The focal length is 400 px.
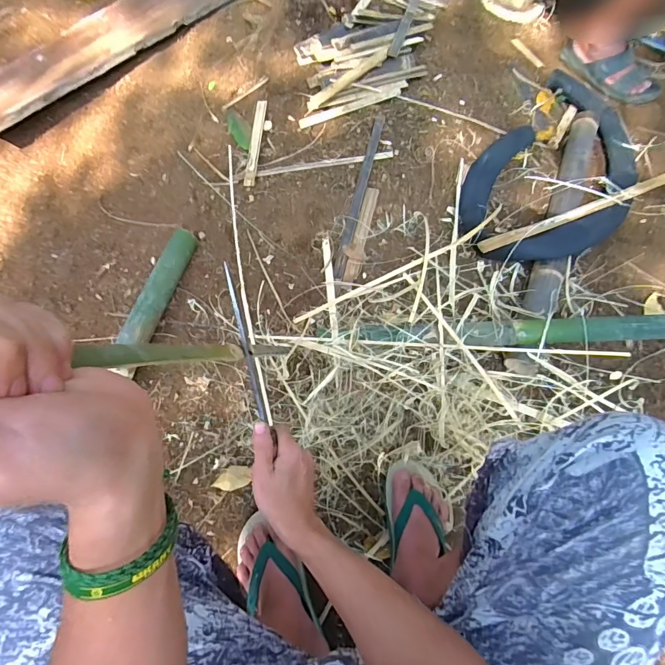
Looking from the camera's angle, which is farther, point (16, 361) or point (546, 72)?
point (546, 72)

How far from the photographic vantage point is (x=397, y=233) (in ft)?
3.080

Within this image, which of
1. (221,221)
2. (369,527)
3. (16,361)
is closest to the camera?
(16,361)

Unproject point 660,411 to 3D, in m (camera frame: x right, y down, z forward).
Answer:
(0.654, 0.158, 0.806)

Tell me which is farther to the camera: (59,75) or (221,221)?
(59,75)

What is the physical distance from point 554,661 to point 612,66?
146.2 centimetres

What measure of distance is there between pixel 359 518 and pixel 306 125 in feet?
2.963

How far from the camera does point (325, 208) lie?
3.072ft

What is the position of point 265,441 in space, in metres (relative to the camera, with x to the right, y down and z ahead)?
(-0.080, 0.130, 0.482)

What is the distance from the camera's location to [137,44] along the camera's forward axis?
1.096m

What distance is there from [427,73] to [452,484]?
100.0 centimetres

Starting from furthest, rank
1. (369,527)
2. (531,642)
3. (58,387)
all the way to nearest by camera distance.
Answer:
(369,527)
(531,642)
(58,387)

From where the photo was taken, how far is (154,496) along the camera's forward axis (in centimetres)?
20.8

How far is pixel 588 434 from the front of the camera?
0.394 metres

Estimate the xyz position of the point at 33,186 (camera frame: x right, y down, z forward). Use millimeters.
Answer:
(-745, -363, 1005)

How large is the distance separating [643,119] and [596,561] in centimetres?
125.7

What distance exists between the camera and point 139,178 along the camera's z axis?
996mm

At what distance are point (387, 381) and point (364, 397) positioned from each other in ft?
0.184

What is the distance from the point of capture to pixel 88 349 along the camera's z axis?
230 mm

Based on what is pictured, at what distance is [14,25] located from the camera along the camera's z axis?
1265 millimetres

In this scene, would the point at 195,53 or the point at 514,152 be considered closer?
the point at 514,152

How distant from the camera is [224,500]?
0.735 m

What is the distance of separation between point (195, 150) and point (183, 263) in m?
0.346
